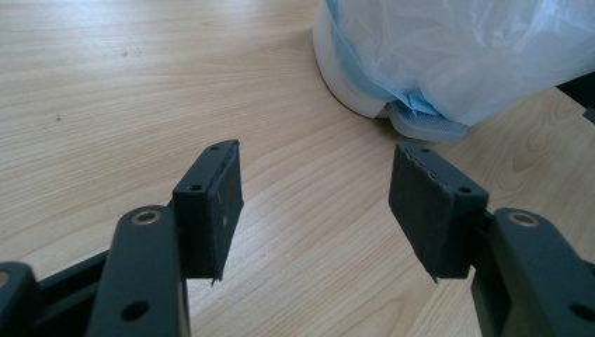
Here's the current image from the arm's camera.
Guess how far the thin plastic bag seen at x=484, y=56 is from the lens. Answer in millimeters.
178 millimetres
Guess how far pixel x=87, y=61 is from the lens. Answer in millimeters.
222 millimetres
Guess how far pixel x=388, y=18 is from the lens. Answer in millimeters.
195 millimetres
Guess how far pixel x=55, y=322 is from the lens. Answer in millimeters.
60 millimetres
